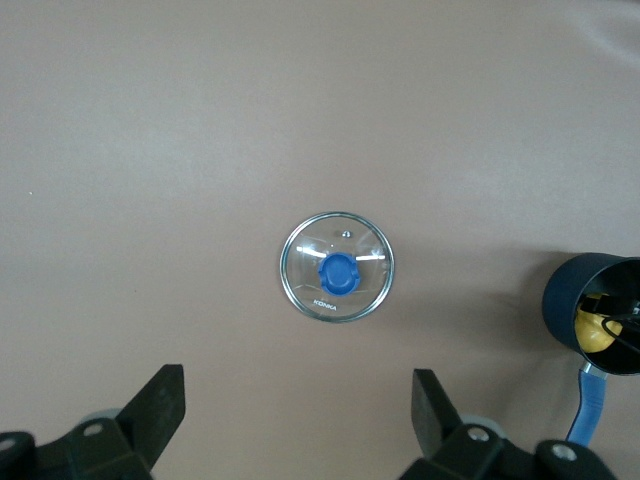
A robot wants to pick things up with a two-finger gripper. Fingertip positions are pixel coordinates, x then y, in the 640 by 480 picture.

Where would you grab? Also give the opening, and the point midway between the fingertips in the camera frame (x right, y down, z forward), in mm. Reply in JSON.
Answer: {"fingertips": [[313, 282], [362, 261]], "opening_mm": 77, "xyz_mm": [21, 40, 559]}

